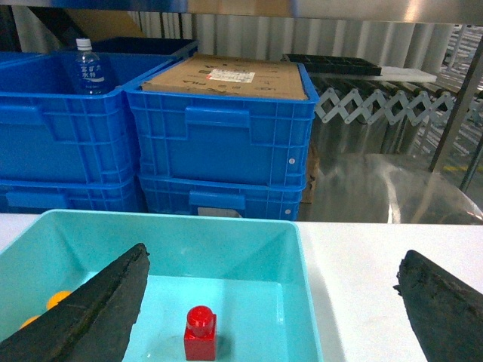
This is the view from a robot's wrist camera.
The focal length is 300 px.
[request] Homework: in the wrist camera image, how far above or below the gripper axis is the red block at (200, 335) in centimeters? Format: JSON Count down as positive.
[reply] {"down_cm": 20.5}
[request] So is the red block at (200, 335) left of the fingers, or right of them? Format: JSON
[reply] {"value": "left"}
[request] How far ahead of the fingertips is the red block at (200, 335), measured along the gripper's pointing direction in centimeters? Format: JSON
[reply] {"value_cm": 10.6}
